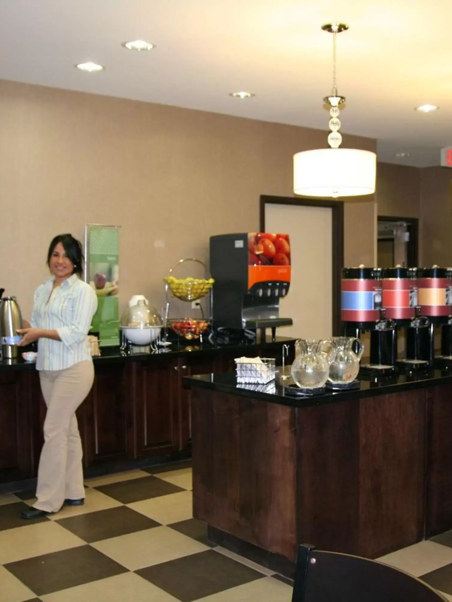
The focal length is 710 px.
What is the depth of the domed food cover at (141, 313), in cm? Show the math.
Edges: (125, 321), (162, 321)
Physical size ≈ 28.2 cm
Apparent size = 162 - 125 = 37 px
Depth = focal length * physical size / apparent size = 710 * 28.2 / 37 = 541.1 cm
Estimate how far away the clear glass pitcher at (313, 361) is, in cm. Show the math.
Edges: (312, 340), (312, 390)
Physical size ≈ 23.2 cm
Apparent size = 390 - 340 = 50 px
Depth = focal length * physical size / apparent size = 710 * 23.2 / 50 = 329.4 cm
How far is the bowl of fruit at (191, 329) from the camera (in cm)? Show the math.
Edges: (168, 325), (209, 325)
Physical size ≈ 32.4 cm
Apparent size = 209 - 168 = 41 px
Depth = focal length * physical size / apparent size = 710 * 32.4 / 41 = 561.1 cm
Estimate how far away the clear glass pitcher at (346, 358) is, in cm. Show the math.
Edges: (344, 336), (344, 385)
Physical size ≈ 23.8 cm
Apparent size = 385 - 336 = 49 px
Depth = focal length * physical size / apparent size = 710 * 23.8 / 49 = 344.9 cm
